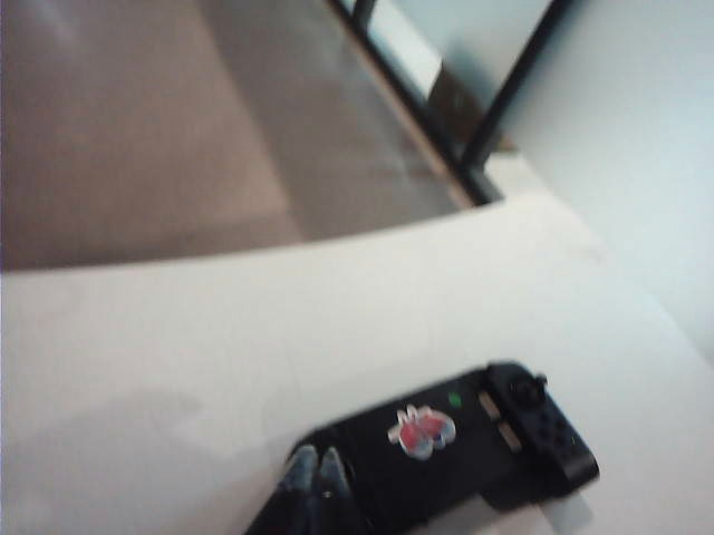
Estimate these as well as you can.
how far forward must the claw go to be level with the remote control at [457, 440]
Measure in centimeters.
19 cm
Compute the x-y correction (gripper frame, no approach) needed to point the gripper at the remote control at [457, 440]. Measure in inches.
3 in to the right, 8 in down
